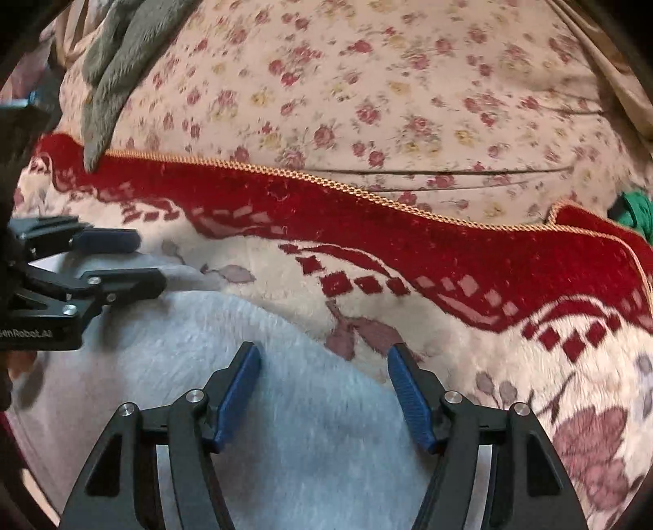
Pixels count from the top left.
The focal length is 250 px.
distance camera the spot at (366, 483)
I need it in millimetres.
approx. 73 mm
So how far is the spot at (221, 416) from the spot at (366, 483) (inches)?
approx. 2.4 in
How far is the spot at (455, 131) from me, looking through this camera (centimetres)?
approx. 22.9 cm
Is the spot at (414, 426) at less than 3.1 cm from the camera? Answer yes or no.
no
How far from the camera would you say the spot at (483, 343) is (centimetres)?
approx. 19.7 cm
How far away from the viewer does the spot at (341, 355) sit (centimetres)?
approx. 17.0 cm
